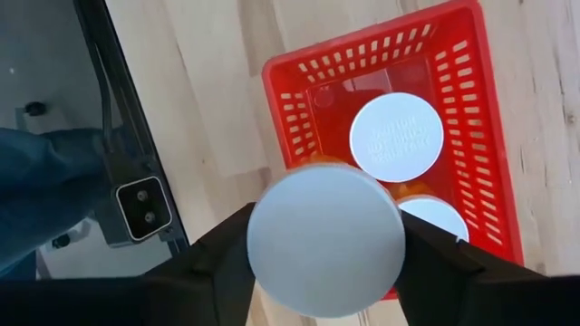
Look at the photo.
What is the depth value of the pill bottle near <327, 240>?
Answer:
Its depth is about 8.2 centimetres.
